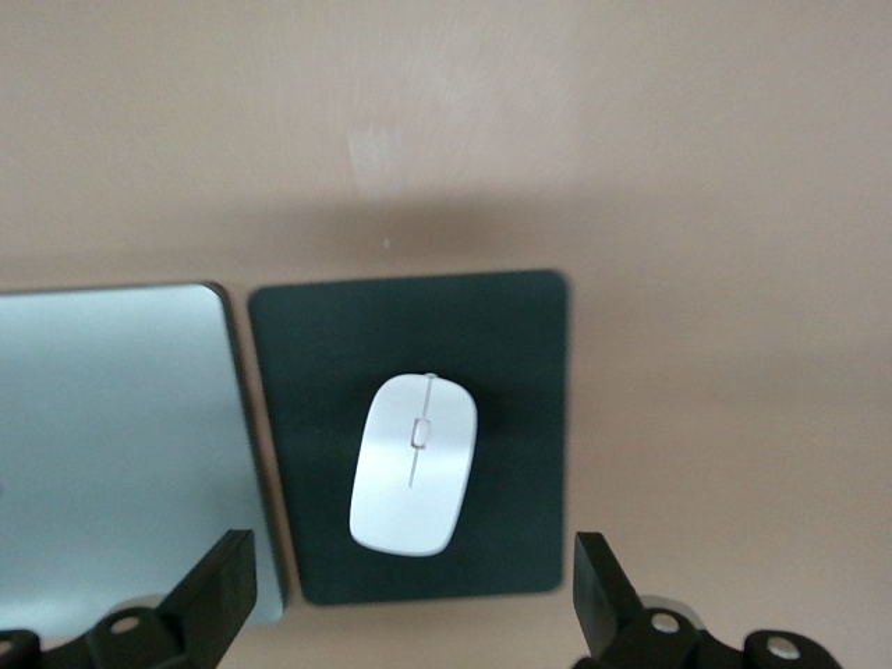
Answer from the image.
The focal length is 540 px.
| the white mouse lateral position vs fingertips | left: 0.008 metres |
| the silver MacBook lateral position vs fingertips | left: 0.164 metres |
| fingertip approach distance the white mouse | 0.121 metres |
